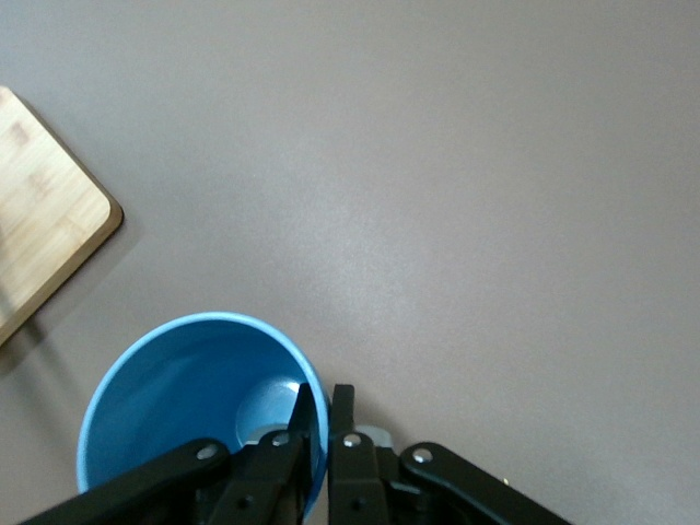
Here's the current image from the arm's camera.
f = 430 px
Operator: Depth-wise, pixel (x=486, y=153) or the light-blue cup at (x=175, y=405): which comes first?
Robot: In this photo, of pixel (x=486, y=153) and the light-blue cup at (x=175, y=405), the one closer to the camera is the light-blue cup at (x=175, y=405).
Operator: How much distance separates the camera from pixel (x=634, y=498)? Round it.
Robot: From the lens, pixel (x=634, y=498) is about 21 centimeters away.
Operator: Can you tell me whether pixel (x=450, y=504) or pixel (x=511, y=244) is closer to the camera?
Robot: Weighing pixel (x=450, y=504) against pixel (x=511, y=244) for camera distance, the nearer is pixel (x=450, y=504).
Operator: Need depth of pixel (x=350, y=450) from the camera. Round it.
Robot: From where the picture was taken, pixel (x=350, y=450) is about 12 centimeters away.
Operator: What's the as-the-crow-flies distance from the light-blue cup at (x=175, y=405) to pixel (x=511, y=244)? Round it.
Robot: The actual distance between the light-blue cup at (x=175, y=405) and pixel (x=511, y=244) is close to 19 centimeters.
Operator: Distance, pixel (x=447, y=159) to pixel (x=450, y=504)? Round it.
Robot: Pixel (x=450, y=504) lies at a distance from pixel (x=447, y=159) of about 21 centimeters.
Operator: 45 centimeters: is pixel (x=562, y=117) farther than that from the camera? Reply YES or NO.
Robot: NO
